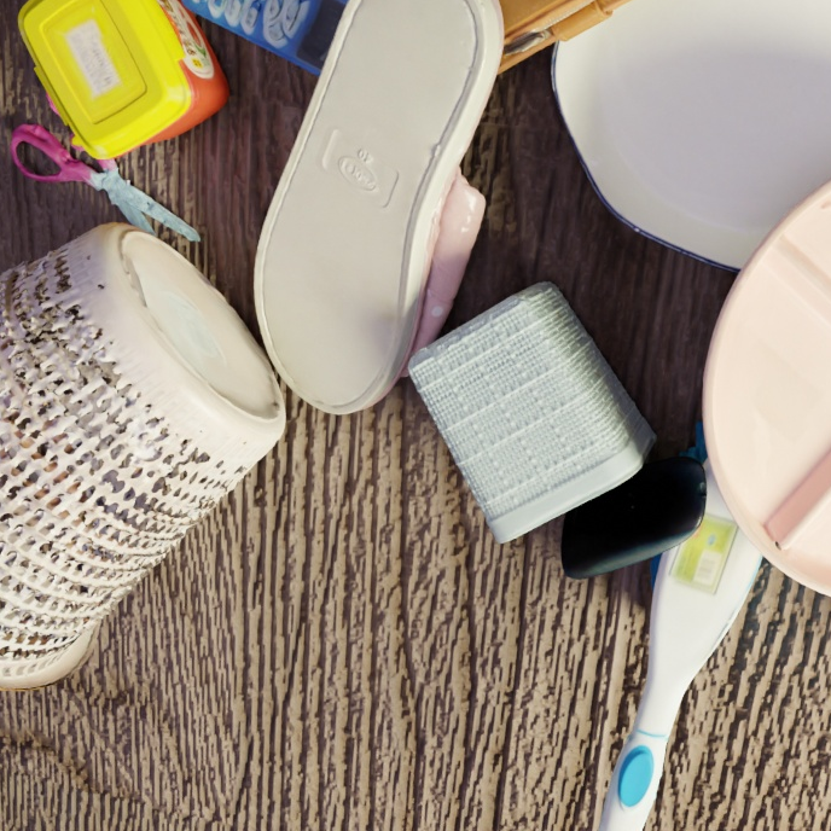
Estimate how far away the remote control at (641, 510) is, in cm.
60.6
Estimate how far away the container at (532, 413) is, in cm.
61.0
